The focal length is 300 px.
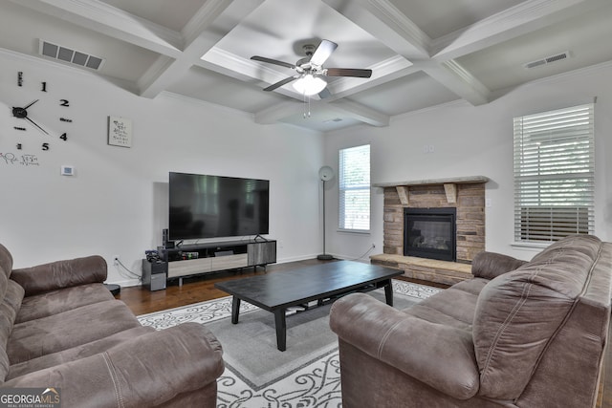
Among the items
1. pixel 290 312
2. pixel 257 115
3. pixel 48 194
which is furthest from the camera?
pixel 257 115

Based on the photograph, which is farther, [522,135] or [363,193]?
[363,193]

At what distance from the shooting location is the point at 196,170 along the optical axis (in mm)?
4707

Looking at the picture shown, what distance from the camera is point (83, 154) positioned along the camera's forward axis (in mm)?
3752

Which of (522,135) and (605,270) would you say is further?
(522,135)

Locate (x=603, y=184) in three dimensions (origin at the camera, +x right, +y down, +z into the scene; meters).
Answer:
(3.44, -0.22, 3.49)

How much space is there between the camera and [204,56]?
3182mm

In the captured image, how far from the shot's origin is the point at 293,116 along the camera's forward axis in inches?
209

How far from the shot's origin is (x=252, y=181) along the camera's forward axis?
16.7 ft

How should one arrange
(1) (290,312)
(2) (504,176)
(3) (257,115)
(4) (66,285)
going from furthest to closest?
(3) (257,115) > (2) (504,176) > (1) (290,312) > (4) (66,285)

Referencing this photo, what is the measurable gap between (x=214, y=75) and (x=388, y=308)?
355 cm

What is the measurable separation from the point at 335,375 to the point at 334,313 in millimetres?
738

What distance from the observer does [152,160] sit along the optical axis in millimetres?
4289

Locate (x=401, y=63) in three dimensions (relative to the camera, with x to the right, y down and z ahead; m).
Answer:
(1.07, -1.58, 3.39)

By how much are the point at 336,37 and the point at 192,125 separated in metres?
2.68

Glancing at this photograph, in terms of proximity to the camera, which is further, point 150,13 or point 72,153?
point 72,153

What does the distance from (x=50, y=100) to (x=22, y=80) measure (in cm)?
29

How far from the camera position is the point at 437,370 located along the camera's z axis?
1045mm

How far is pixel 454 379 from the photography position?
1.00 metres

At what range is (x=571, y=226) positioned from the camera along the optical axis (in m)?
3.69

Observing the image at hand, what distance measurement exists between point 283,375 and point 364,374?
2.48 ft

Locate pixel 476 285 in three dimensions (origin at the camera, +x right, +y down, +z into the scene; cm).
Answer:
(135, 64, 239)

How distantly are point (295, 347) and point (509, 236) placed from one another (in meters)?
3.51
